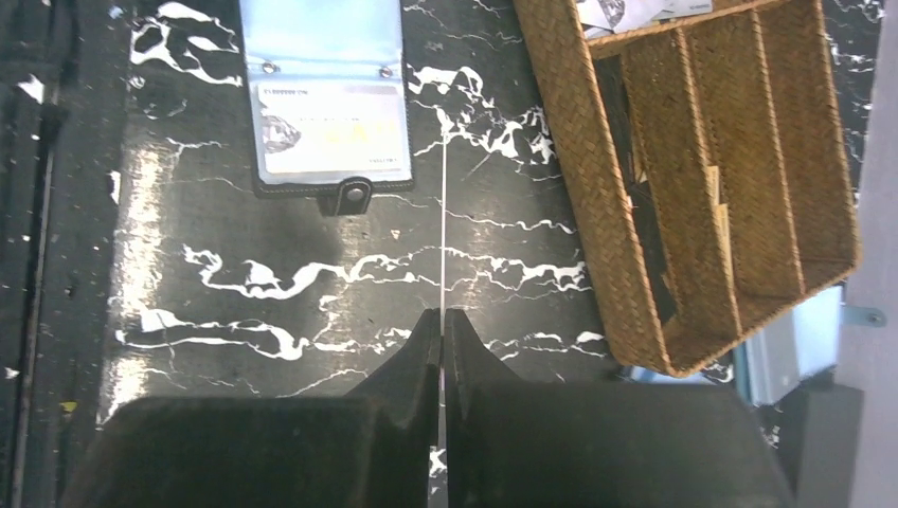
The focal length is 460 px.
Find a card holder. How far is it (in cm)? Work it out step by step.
Pixel: (325, 87)
Edges: (250, 100), (403, 89)
Size in the image = sqrt((403 - 250)^2 + (100 - 89)^2) = 153 px
Physical size ≈ 9.6 cm
Distance from the camera = focal length * physical size / size in the image = 460 * 9.6 / 153 = 28.9 cm
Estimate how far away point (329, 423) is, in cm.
4.1
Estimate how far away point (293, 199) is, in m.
0.291
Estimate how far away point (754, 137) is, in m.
0.383
